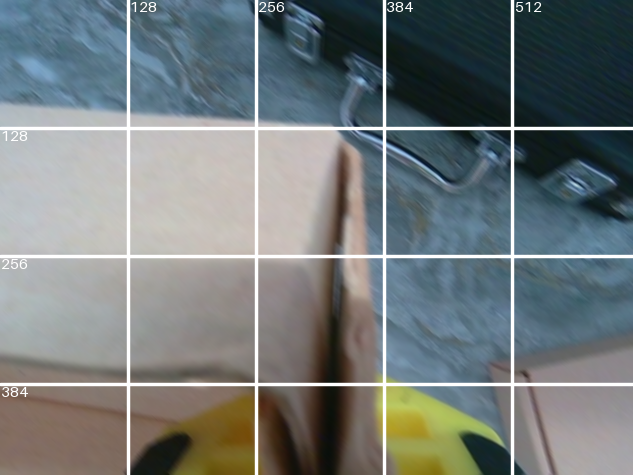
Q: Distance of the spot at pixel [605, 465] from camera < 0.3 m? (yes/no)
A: Yes
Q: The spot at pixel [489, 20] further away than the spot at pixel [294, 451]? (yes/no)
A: Yes
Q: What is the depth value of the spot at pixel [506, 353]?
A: 0.252 m
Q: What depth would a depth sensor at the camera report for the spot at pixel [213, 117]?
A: 0.283 m
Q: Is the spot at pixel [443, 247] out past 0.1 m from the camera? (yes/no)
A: Yes
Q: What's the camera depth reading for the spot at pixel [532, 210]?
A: 0.270 m
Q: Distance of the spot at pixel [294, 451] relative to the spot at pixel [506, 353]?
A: 0.234 m
